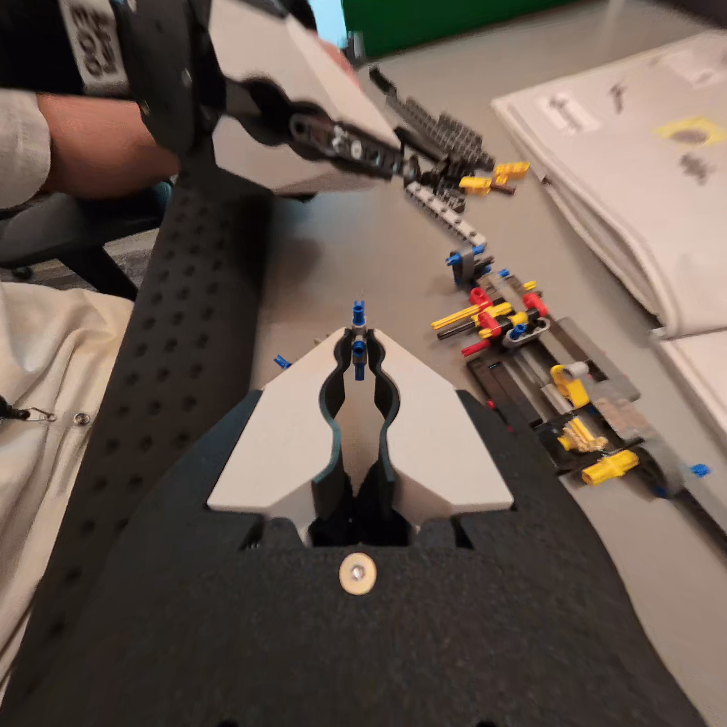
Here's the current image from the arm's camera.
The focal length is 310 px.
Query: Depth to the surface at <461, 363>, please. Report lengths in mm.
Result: The camera is 184 millimetres from the surface at <461, 363>.
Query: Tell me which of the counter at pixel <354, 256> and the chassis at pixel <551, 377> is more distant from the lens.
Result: I'd go with the counter.
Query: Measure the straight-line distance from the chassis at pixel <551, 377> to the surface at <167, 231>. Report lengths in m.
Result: About 0.307 metres apart.
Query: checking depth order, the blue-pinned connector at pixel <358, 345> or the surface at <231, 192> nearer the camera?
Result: The closer one is the blue-pinned connector at pixel <358, 345>.
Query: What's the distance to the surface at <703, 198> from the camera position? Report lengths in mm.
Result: The depth is 186 millimetres.
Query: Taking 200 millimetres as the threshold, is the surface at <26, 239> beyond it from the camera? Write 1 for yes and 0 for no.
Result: 1
